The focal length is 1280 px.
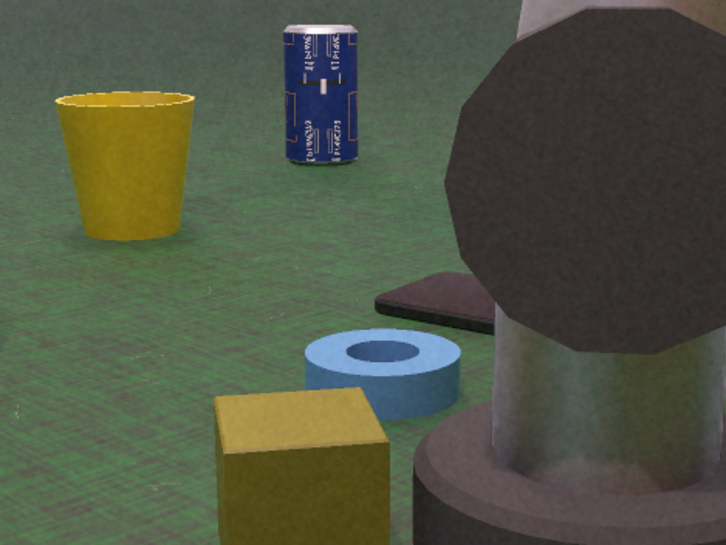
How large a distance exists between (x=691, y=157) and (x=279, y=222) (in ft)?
1.99

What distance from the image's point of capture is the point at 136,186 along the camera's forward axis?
2.759 ft

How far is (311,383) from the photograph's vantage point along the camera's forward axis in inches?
21.17

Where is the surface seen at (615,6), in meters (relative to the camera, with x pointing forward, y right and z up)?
(0.326, 0.065, 0.068)

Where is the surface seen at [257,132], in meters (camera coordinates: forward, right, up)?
(1.371, -0.112, 0.150)

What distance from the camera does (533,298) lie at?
338mm

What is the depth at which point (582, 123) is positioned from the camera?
12.77 inches

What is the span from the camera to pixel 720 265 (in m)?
0.33

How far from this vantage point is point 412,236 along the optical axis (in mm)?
864

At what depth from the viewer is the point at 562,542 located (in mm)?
343

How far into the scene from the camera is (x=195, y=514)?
1.426 ft
